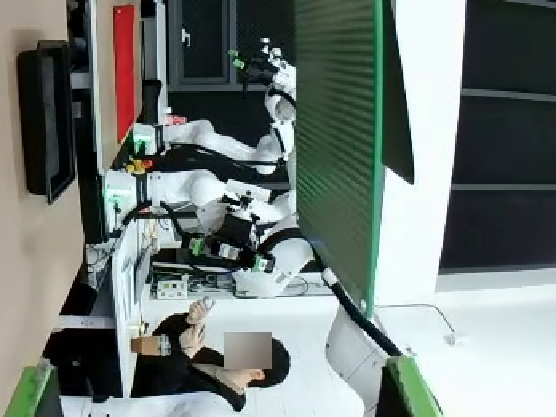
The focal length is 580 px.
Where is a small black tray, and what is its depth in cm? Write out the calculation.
Position in the image: (42, 67)
Opposite edges: (41, 40), (50, 203)
Size in pixels = sqrt((50 - 41)^2 + (203 - 40)^2) = 163 px
True size ≈ 18.9 cm
Distance from the camera = focal length * true size / size in pixels = 580 * 18.9 / 163 = 67.3 cm
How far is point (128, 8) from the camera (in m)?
2.219
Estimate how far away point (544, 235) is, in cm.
527.9
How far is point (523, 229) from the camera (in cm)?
523.4
